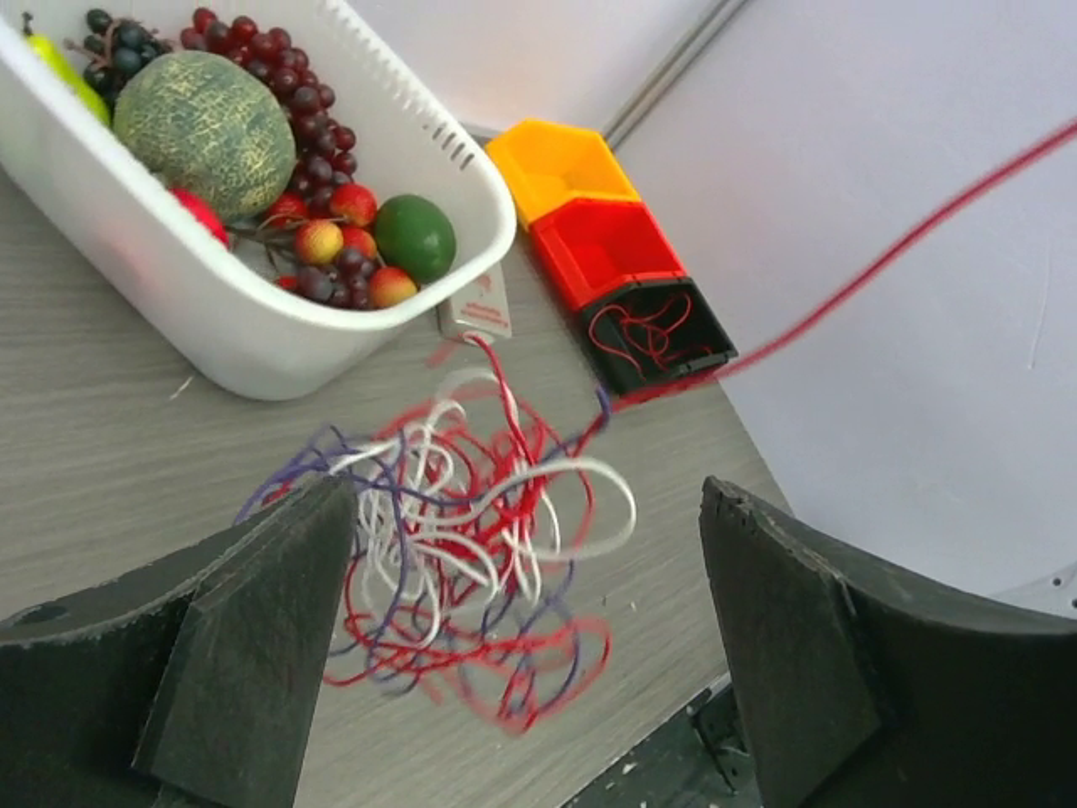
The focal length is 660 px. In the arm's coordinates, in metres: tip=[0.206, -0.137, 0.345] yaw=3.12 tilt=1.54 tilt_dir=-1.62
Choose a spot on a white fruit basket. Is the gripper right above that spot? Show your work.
White fruit basket: pixel (266, 344)
Spot straight below the gripper: (196, 739)
Error right in the picture ≈ -0.037 m (as if seen from straight overhead; perspective puts the point's pixel right of the landing spot)
Error up in the picture ≈ 0.204 m
Picture right, in the arm's axes = (cos(yaw), sin(yaw)) = (cos(3.12), sin(3.12)) = (-1.000, 0.022)
Picture up, in the arm's axes = (-sin(yaw), cos(yaw)) = (-0.022, -1.000)
Move = error right × picture right + error up × picture up = -0.037 × (-1.000, 0.022) + 0.204 × (-0.022, -1.000) = (0.033, -0.205) m
New position = tip + move = (0.206, -0.137) + (0.033, -0.205) = (0.239, -0.342) m
Length of the move = √(0.033² + (-0.205)²) = 0.208 m
Lined up (within 0.02 m)? 0.208 ≥ 0.02, so no
